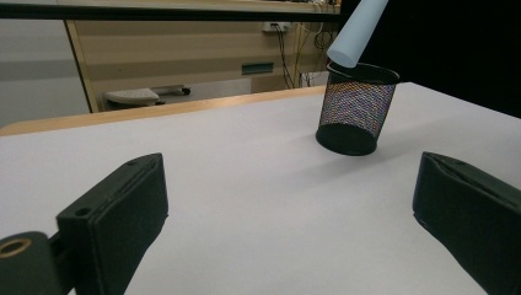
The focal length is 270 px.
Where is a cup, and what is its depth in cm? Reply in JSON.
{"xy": [360, 86], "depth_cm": 30.1}
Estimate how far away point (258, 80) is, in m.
2.014
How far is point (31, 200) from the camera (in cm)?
23.8
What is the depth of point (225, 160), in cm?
31.4
